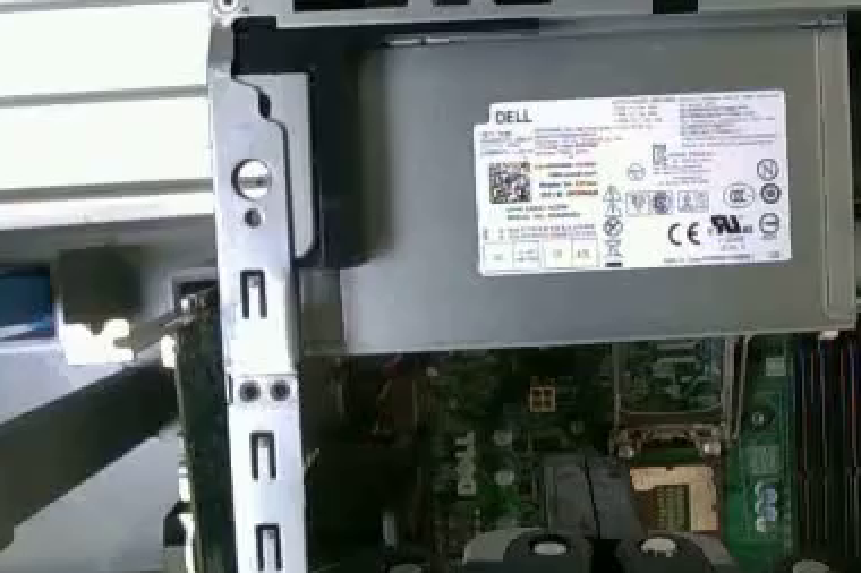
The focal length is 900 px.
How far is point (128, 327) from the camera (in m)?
0.258
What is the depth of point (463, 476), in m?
0.369
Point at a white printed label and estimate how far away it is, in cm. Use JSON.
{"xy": [635, 180], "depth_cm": 22.3}
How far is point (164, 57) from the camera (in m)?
0.373
